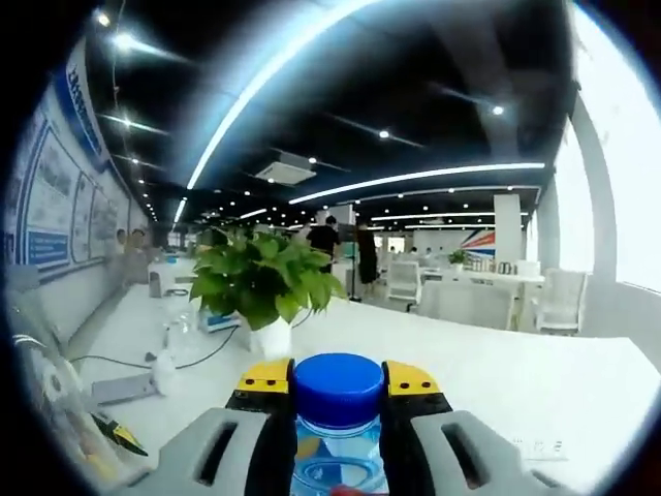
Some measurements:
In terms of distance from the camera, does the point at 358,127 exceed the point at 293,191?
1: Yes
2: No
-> 2
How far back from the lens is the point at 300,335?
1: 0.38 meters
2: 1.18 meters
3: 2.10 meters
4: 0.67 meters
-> 4
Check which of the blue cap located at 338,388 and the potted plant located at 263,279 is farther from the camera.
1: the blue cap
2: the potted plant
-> 2
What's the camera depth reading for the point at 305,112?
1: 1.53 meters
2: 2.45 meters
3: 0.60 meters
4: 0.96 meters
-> 2
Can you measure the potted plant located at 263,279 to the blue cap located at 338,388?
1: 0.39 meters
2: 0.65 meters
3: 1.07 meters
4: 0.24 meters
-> 1
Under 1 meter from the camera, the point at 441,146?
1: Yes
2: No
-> 2
